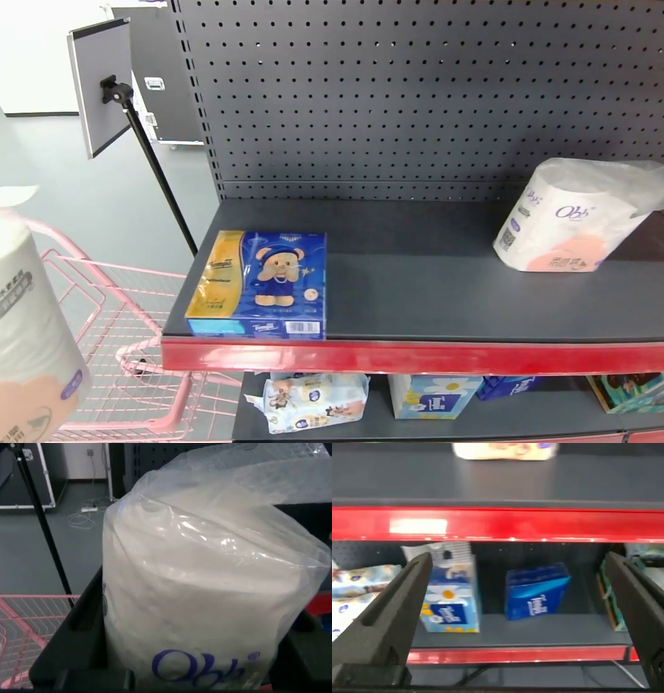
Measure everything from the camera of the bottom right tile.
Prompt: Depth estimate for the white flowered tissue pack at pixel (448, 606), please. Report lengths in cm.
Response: 50.6cm

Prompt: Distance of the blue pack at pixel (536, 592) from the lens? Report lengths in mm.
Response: 541mm

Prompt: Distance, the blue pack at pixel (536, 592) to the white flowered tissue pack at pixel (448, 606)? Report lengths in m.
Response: 0.205m

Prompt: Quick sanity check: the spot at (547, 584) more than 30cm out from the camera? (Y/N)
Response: Y

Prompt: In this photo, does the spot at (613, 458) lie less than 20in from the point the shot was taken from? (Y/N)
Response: Y

